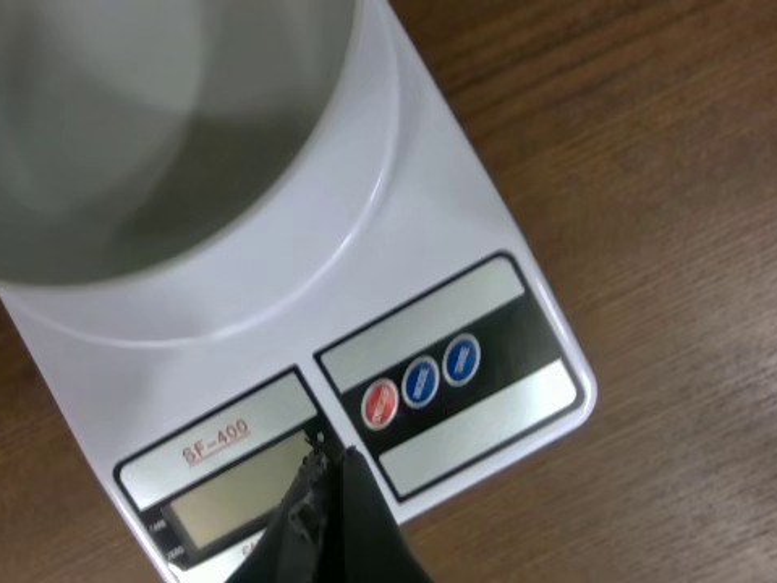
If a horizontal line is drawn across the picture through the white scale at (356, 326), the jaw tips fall below it.
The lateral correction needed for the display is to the left.
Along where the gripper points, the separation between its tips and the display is 5 cm.
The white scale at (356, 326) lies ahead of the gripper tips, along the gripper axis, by 7 cm.
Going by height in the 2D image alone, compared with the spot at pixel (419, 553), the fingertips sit higher.
